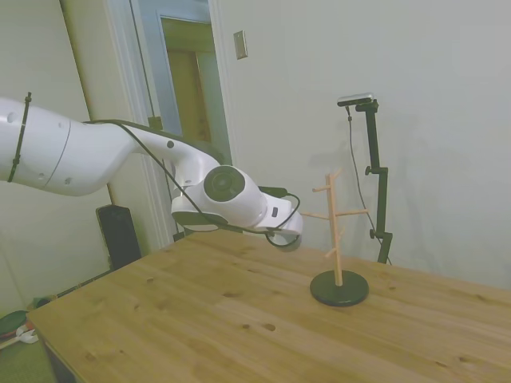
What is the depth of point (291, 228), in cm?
65.8
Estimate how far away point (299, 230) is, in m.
0.688
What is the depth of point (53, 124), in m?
0.414
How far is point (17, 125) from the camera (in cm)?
38.4
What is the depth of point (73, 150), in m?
0.419
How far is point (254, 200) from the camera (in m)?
0.568
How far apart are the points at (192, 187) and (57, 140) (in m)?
0.222
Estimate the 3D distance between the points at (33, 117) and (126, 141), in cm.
12.6
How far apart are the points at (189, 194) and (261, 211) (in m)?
0.145
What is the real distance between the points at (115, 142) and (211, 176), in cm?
15.8
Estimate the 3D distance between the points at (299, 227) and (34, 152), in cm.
49.0
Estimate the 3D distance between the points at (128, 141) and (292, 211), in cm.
35.1
